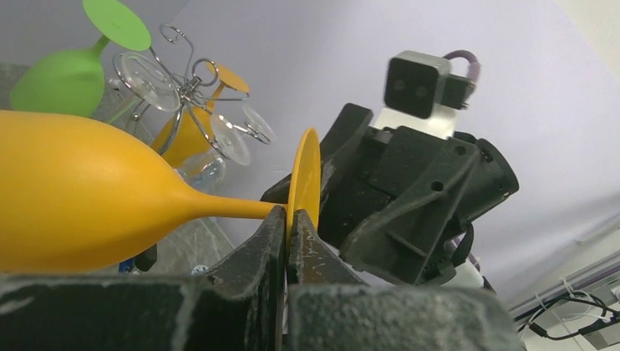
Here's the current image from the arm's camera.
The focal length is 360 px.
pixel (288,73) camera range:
82.8 centimeters
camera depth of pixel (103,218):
12.8 centimeters
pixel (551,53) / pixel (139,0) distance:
87.4 centimeters
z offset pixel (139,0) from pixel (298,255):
66.6 centimeters
